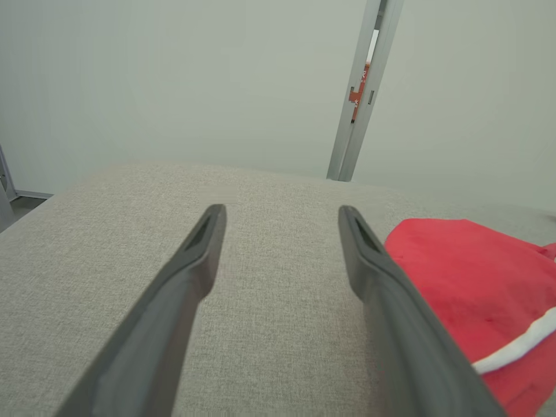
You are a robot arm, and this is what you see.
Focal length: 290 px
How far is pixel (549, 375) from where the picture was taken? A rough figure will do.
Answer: Approximately 20 cm
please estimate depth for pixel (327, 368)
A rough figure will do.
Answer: Approximately 21 cm
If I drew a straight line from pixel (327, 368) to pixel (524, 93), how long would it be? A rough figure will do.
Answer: Approximately 88 cm
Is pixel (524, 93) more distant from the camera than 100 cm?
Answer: No
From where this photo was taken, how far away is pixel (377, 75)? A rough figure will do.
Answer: Approximately 69 cm
